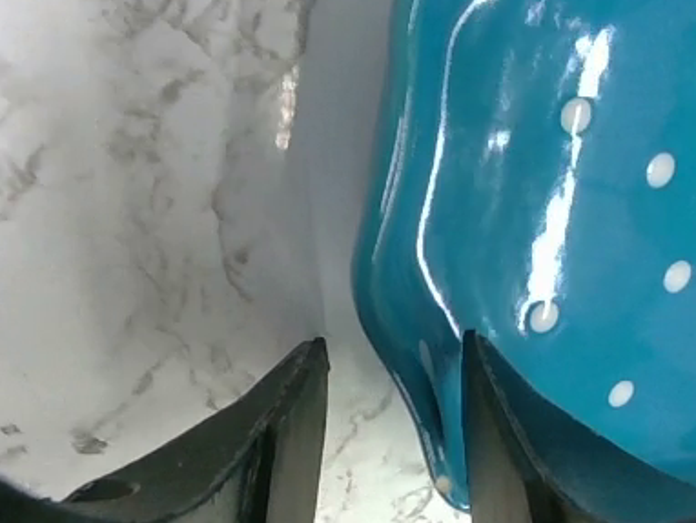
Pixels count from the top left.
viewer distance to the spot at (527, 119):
140 mm
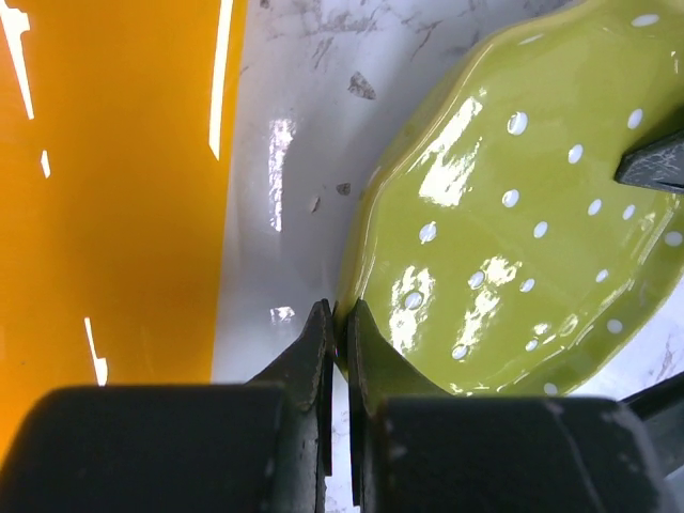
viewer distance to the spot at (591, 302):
214 mm
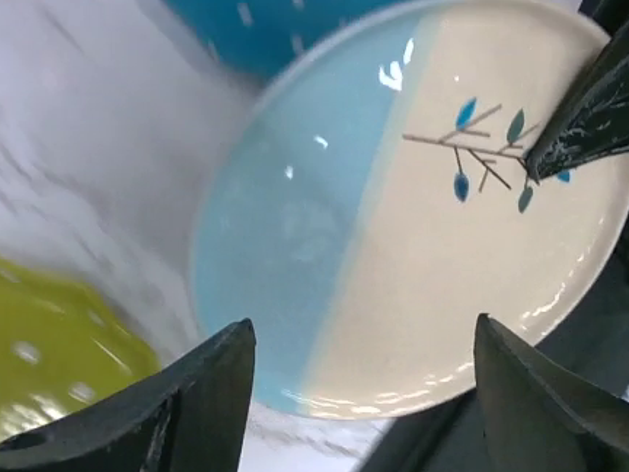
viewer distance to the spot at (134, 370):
308 mm
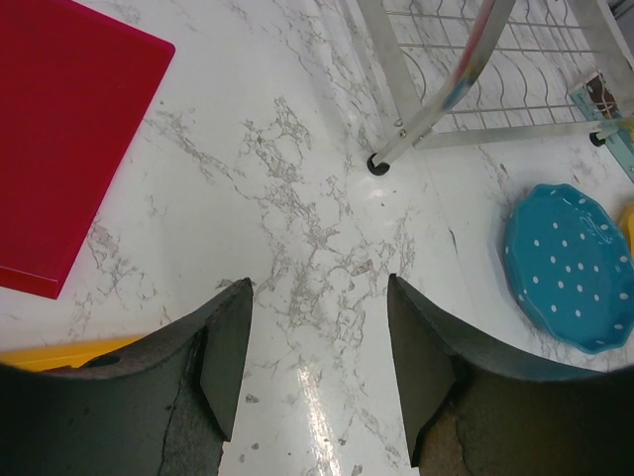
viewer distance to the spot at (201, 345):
87 mm
